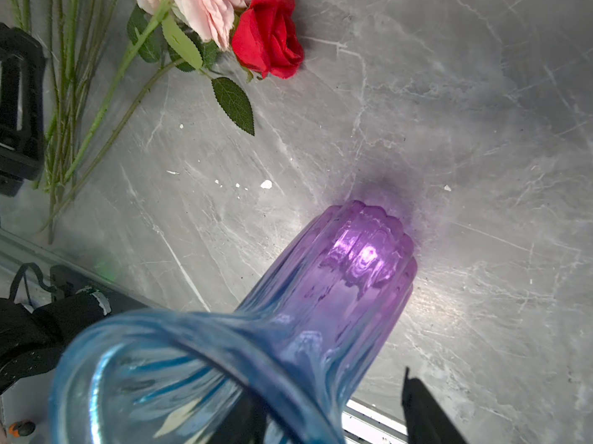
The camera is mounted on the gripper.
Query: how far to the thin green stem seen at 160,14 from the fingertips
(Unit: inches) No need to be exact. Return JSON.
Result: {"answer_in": 12}
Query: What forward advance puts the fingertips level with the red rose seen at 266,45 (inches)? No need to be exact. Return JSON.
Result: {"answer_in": 8}
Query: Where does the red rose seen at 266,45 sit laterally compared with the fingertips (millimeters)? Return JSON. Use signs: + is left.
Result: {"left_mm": 51}
